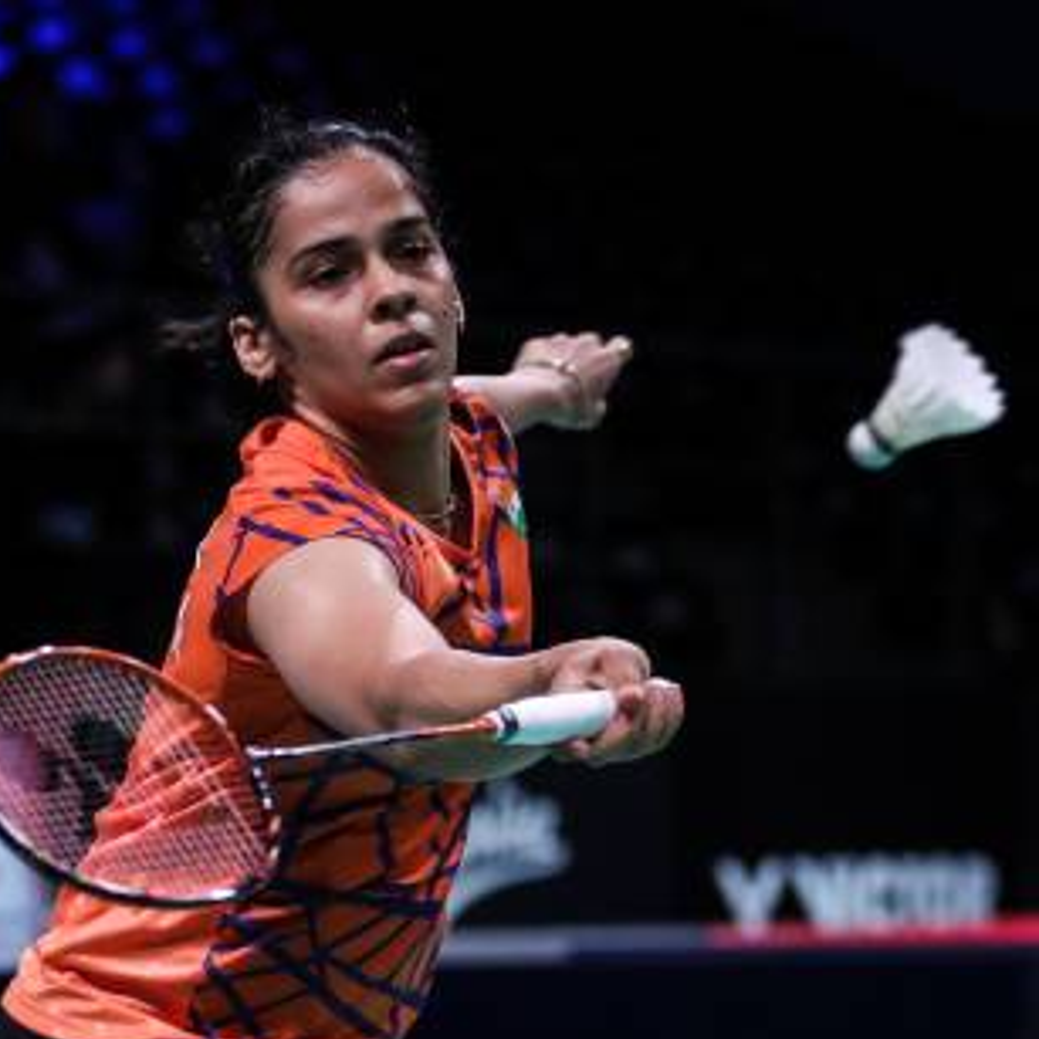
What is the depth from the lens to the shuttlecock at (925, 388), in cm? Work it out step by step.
Edges: (846, 449), (1003, 390)
Real span across the line of sight ≈ 19.6 cm
Span in pixels = √((1003 − 846)² + (449 − 390)²) = 168 px
Focal length ≈ 7590 px
Distance = focal length × real span ÷ span in pixels = 7590 × 19.6 ÷ 168 = 885.5 cm
